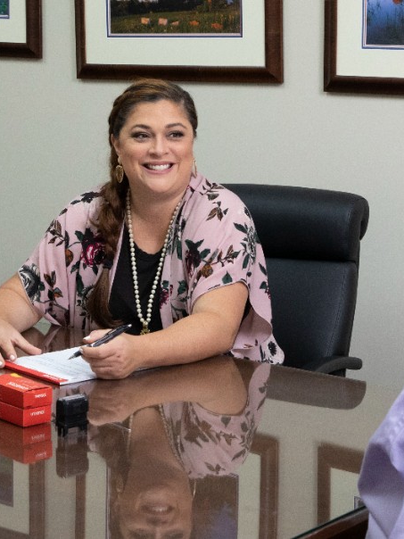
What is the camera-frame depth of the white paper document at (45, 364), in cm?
237.3
